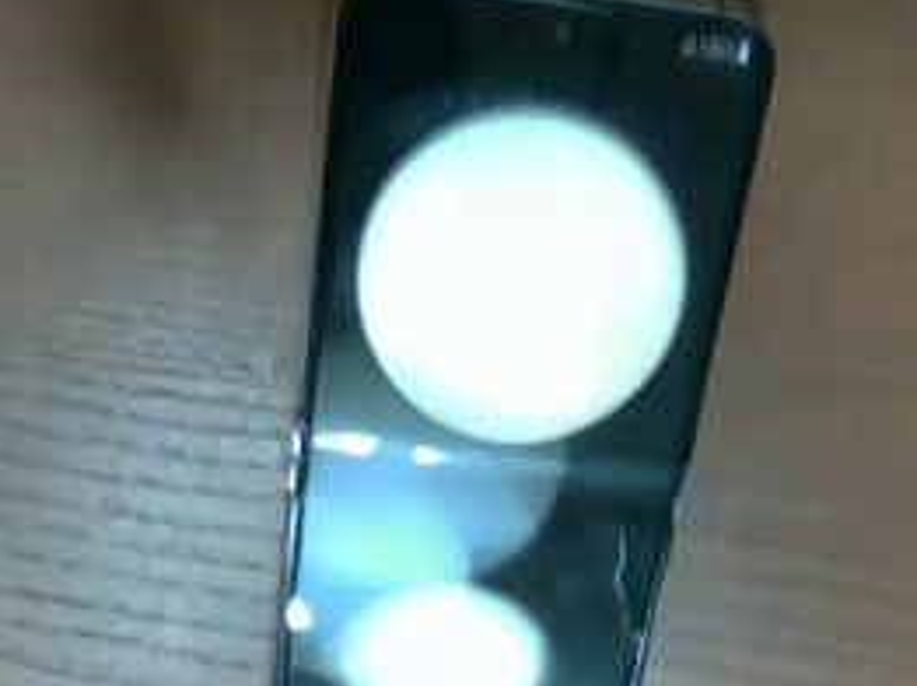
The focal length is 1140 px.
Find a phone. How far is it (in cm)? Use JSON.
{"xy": [551, 99], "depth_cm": 18.2}
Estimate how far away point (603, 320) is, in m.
0.196
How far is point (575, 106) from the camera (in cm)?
18.3
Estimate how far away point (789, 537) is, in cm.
22.2
